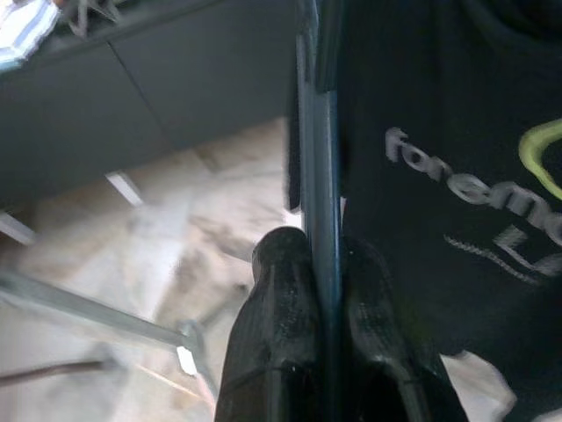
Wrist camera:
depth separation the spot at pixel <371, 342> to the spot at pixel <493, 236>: 27.6cm
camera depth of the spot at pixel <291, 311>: 6.3cm
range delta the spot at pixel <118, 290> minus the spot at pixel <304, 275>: 97.3cm
